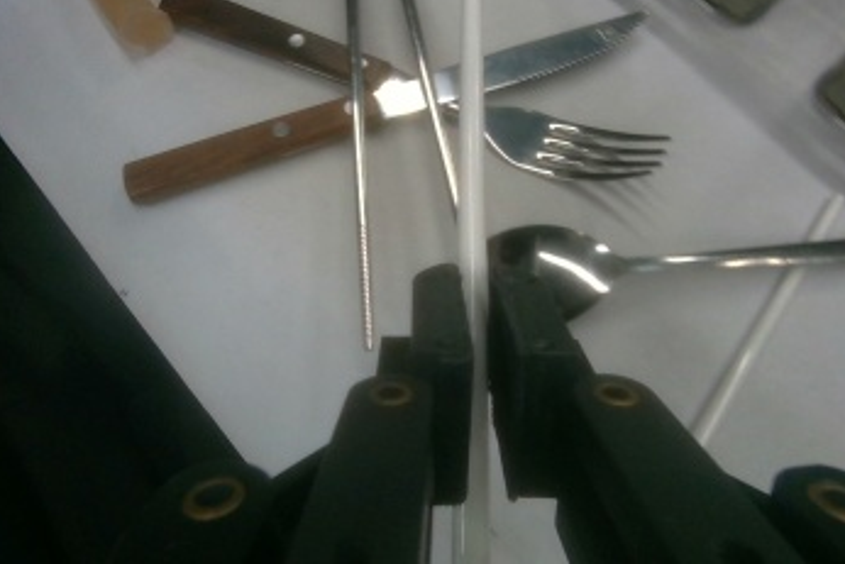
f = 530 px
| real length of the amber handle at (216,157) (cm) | 8.6 |
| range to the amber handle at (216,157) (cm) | 19.3 |
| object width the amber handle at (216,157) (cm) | 1.4 |
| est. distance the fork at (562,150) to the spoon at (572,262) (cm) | 4.5 |
